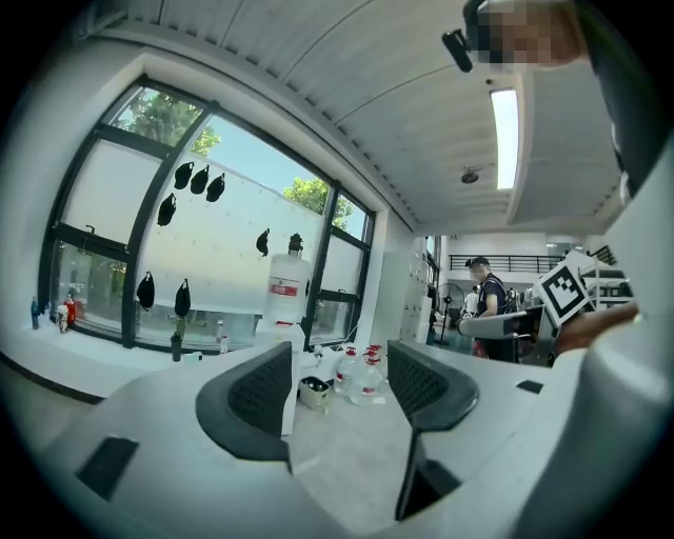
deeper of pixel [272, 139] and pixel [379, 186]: pixel [379, 186]
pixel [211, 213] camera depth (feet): 3.5
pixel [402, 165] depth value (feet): 5.9
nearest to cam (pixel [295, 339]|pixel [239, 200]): pixel [295, 339]
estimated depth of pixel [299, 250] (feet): 3.5
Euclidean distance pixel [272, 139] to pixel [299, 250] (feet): 4.4
